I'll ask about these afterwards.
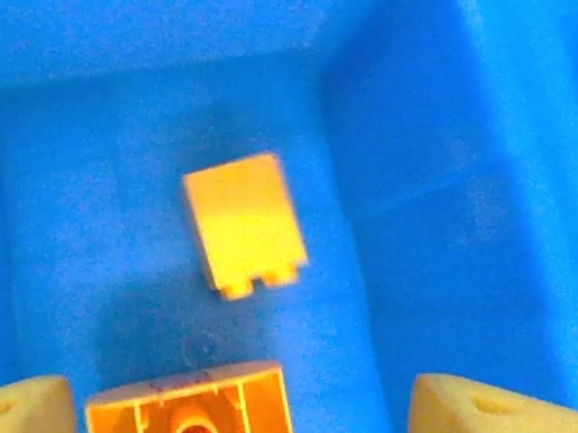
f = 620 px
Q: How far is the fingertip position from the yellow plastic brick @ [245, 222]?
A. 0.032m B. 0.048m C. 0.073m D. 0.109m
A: D
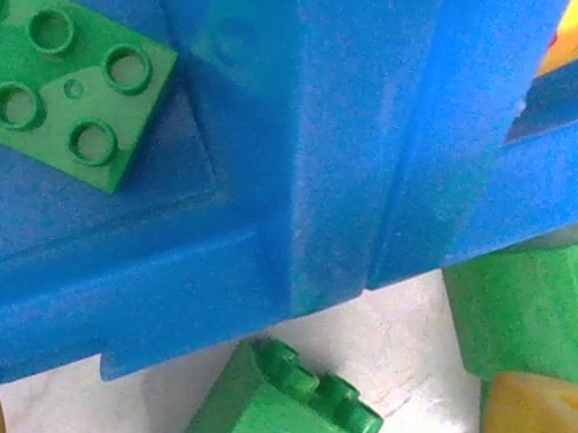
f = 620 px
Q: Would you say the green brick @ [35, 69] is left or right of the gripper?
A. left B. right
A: A
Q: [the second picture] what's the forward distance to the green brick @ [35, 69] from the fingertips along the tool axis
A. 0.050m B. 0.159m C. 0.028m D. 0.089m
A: A
